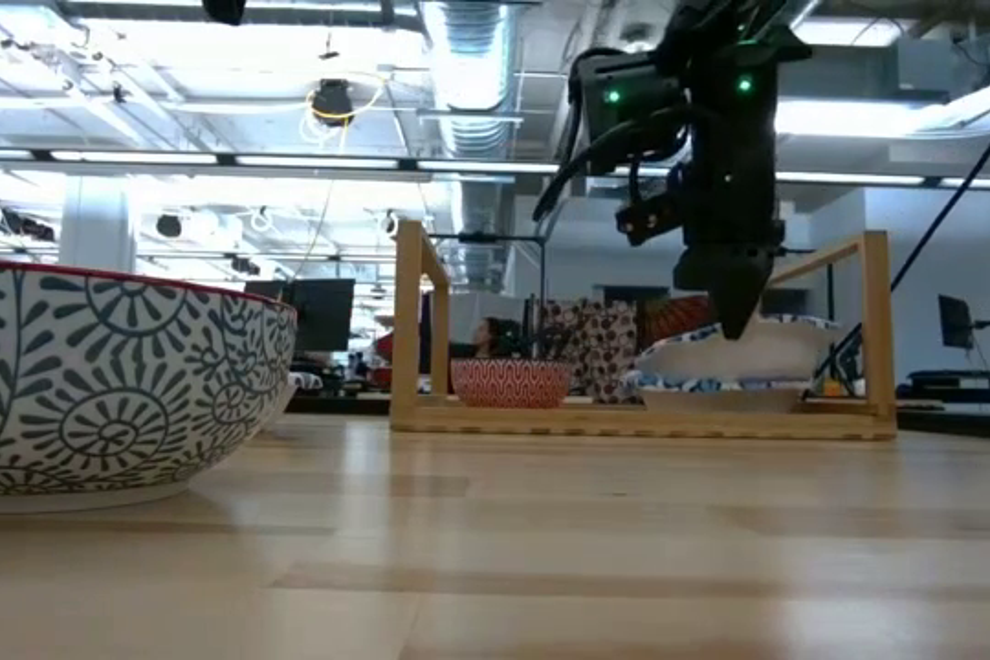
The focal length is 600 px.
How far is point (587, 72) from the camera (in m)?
0.41
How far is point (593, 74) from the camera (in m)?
0.41
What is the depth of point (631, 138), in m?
0.40
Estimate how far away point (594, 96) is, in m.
0.39
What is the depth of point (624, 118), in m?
0.39
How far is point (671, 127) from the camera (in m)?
0.39
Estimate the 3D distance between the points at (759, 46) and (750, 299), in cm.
16.2
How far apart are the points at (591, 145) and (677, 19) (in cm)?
9.3
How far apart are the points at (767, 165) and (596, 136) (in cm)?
11.5
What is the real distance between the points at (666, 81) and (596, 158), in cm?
6.4
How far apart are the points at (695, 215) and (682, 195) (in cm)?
1.7
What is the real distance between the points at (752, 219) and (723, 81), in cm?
9.4
